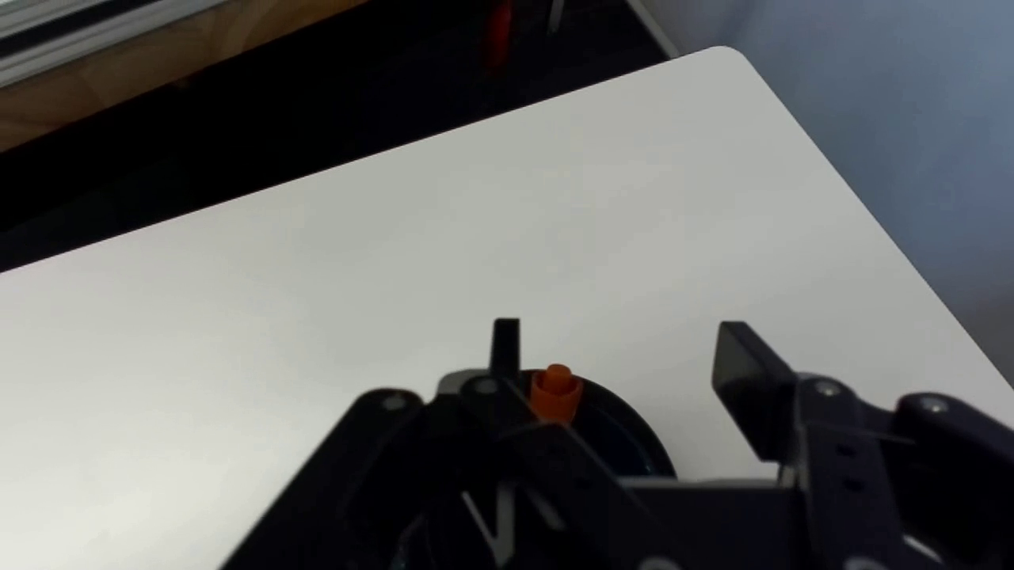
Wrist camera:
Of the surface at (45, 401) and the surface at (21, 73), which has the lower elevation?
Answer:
The surface at (45, 401).
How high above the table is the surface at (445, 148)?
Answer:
0.0 centimeters.
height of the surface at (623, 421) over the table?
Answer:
9.2 centimeters.
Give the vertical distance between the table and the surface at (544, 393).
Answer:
11.0 centimeters.
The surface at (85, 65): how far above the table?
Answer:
6.3 centimeters.
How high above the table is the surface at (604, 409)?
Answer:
9.1 centimeters.
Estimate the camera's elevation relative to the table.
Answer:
30.7 centimeters.
